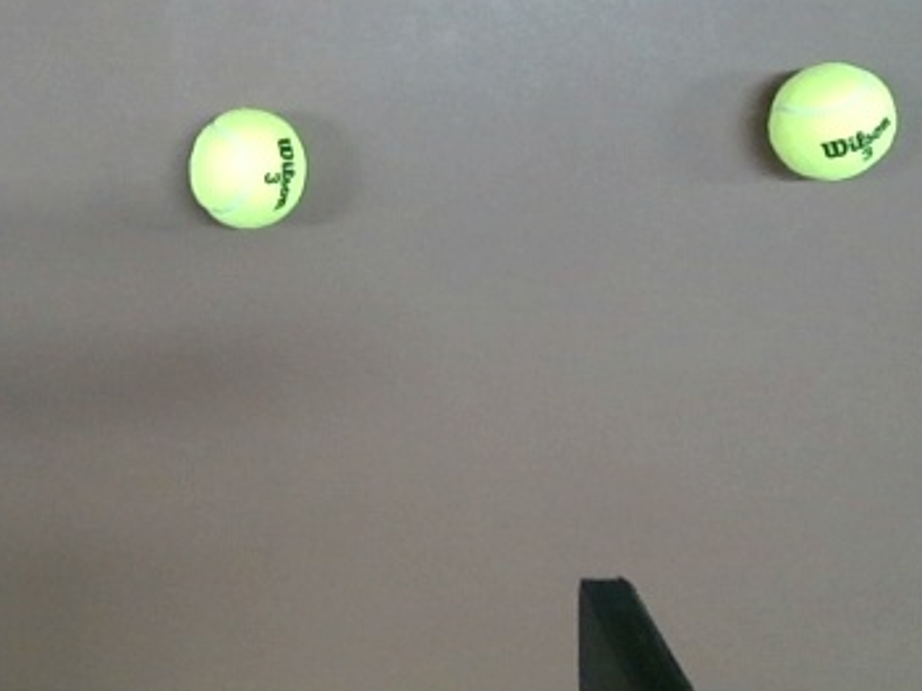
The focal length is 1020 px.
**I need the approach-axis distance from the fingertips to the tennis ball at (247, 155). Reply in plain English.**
Approximately 403 mm.

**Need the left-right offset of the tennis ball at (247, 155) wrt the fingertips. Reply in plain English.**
Around 41 mm left.

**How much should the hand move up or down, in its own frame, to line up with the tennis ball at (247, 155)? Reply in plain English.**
About 55 mm up.

